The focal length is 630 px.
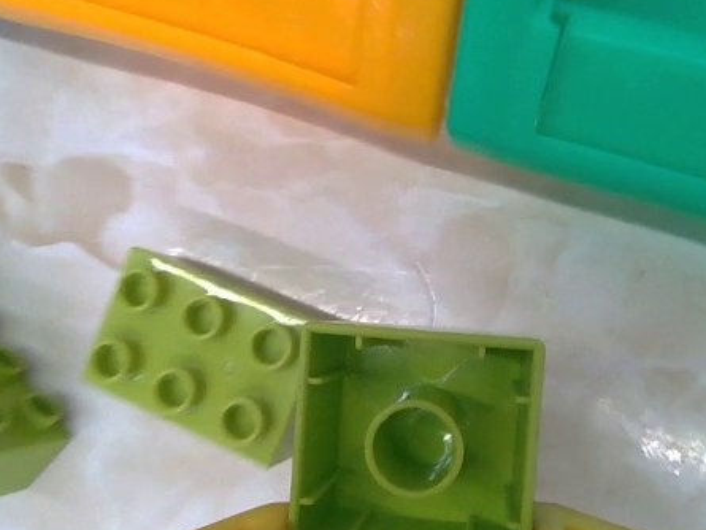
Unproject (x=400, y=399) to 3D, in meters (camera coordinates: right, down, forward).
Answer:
(0.007, 0.020, 0.090)

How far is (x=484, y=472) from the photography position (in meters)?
0.09

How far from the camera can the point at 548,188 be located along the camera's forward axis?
137 mm

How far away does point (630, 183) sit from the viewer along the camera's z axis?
0.336 feet

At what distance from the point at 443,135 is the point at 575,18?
0.180 feet

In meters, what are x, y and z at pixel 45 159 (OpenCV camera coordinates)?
(-0.081, -0.028, 0.173)

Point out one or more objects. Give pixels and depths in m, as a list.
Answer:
- green bin [692,89]: 0.090 m
- yellow-green brick [418,451]: 0.093 m

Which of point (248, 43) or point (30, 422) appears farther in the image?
point (30, 422)

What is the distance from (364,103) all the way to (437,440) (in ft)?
0.20

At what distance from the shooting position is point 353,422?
3.85 inches

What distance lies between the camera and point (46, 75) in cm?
17.6

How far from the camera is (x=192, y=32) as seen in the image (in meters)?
0.12

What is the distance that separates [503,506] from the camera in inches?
3.56

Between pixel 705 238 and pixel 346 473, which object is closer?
pixel 346 473

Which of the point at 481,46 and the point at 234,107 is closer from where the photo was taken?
the point at 481,46

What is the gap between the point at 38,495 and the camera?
6.33 inches

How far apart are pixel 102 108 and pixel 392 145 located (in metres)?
0.08

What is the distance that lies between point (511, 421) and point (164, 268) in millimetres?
83
